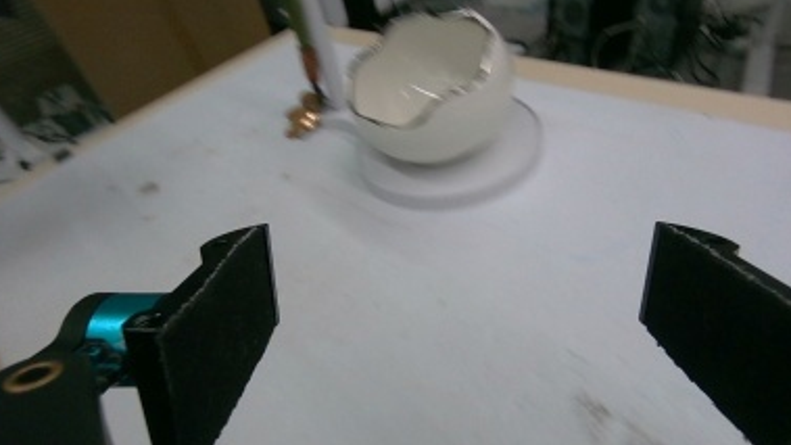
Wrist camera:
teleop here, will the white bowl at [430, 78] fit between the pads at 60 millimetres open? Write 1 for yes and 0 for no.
0
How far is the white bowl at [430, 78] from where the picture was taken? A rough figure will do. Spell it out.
Three hundred ninety-four millimetres
